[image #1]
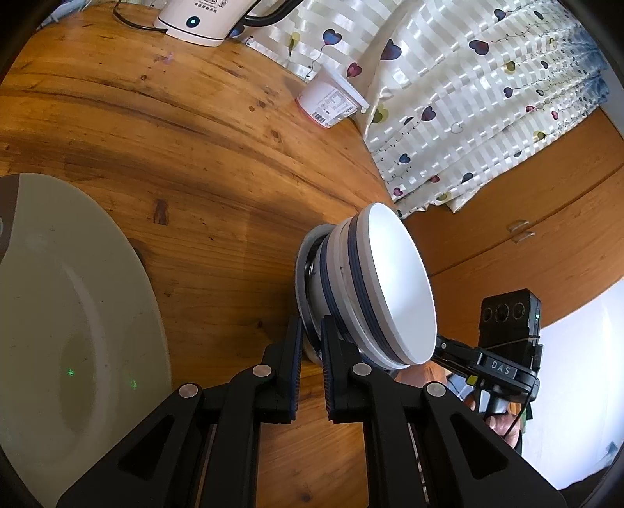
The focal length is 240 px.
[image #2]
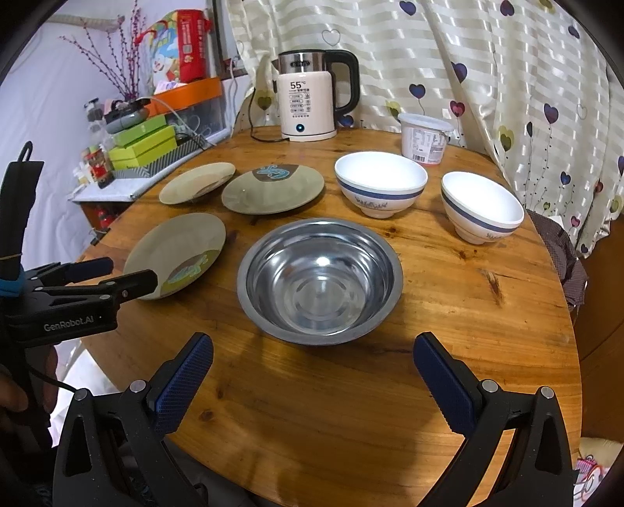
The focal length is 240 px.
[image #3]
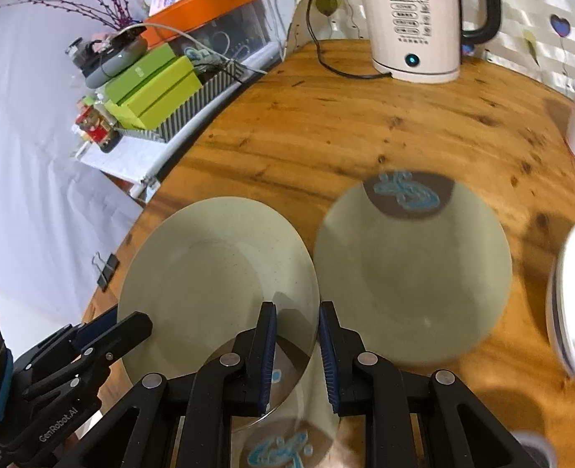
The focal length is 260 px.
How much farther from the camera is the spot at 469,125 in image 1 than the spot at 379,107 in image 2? 102 millimetres
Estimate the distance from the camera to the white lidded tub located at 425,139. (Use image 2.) 369 millimetres
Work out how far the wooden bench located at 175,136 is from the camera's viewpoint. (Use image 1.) 153 millimetres
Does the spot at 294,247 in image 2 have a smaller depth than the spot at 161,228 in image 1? no
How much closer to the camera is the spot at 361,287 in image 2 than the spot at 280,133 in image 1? 60 millimetres
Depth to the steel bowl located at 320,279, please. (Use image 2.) 226 millimetres
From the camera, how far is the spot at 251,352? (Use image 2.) 180 millimetres
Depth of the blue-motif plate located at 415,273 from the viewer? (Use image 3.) 165 millimetres
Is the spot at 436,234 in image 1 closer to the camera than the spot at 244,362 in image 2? no
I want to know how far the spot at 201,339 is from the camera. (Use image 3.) 144 millimetres
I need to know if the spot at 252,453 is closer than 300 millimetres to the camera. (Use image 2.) yes
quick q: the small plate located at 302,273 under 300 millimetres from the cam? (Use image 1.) yes
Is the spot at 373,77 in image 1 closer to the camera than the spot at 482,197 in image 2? no
